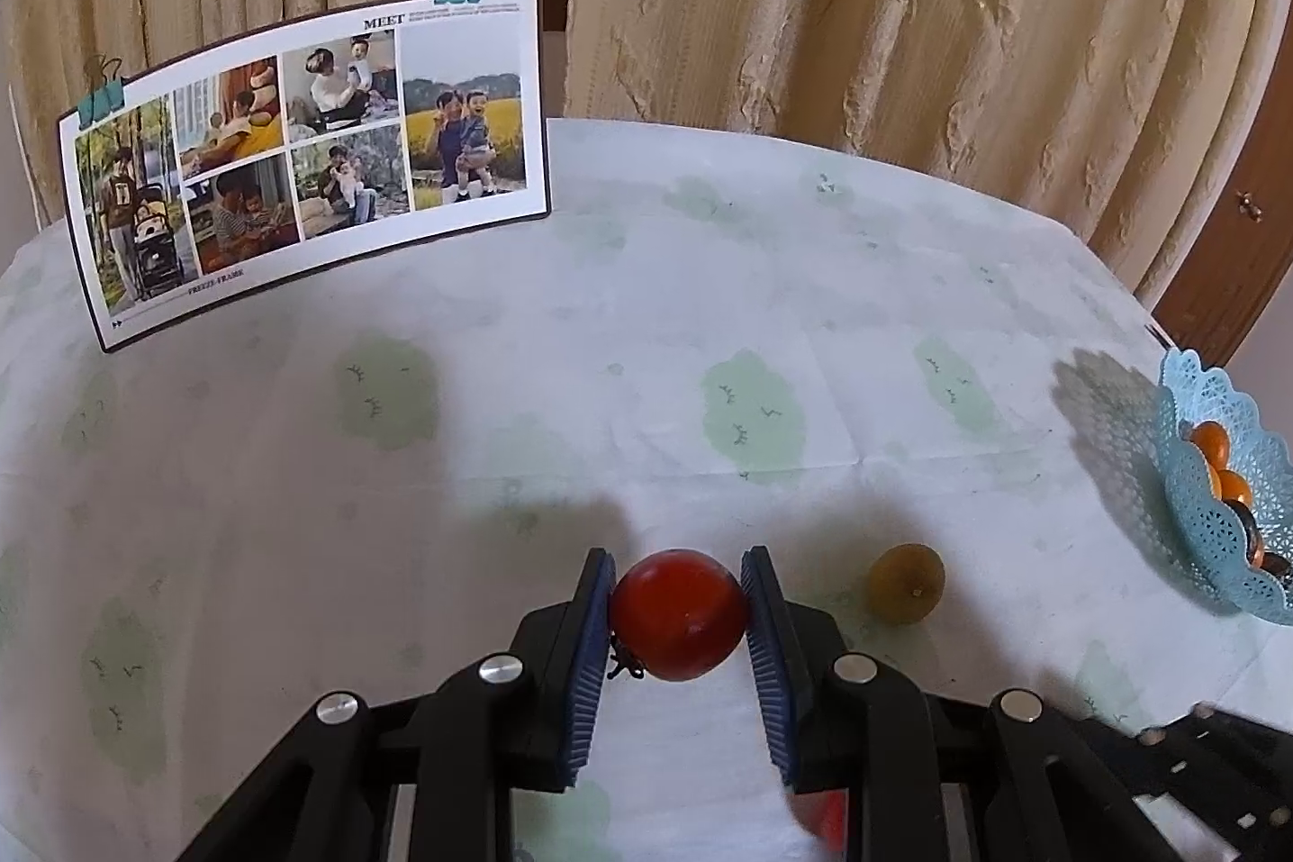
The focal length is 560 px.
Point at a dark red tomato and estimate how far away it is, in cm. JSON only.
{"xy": [681, 610], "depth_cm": 10.6}
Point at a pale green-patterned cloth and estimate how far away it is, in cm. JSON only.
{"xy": [340, 476], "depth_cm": 17.5}
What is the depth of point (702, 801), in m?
0.127
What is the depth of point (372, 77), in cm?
21.4
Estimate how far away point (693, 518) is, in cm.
19.1
